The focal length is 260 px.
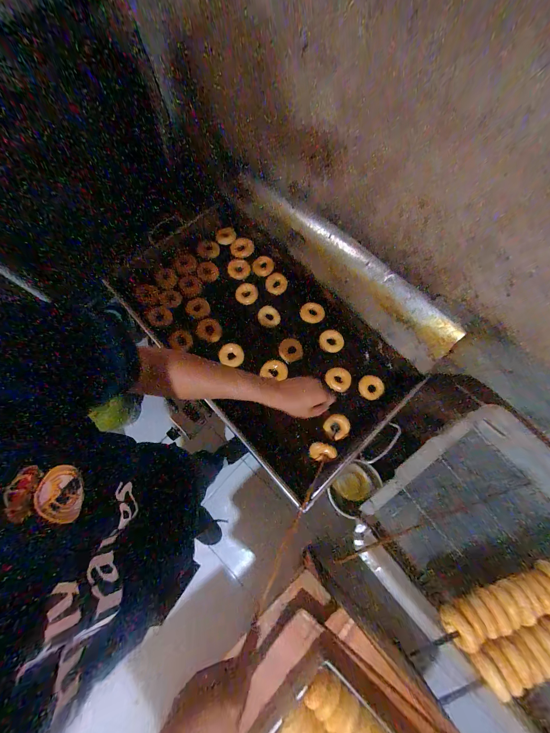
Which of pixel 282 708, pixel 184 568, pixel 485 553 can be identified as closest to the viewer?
pixel 184 568

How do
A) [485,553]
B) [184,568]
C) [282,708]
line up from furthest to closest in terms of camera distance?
1. [485,553]
2. [282,708]
3. [184,568]

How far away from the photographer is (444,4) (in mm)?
311

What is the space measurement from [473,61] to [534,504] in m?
0.88

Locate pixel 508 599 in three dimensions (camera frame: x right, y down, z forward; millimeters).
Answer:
(495, 494, 560)

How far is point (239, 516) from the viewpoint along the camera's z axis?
2.502ft

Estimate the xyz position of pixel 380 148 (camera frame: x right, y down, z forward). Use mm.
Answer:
(206, -427, 517)

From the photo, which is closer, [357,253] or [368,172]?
[368,172]

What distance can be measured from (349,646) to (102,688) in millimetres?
549

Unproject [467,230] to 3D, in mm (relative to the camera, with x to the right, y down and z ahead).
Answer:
(413, -291, 565)

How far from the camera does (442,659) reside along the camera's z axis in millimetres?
557

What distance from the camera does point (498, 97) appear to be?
16.22 inches

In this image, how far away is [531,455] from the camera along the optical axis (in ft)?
2.15

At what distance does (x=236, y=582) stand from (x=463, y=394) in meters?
0.78

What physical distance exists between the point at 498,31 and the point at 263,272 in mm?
622

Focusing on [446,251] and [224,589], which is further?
[224,589]

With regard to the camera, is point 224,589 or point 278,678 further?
point 224,589

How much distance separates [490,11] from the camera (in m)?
0.33

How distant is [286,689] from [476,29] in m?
1.16

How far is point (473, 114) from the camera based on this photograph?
1.420 ft

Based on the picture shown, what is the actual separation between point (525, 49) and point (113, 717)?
54.04 inches

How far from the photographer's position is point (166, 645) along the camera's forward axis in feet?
2.07

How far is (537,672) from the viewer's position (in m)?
0.51
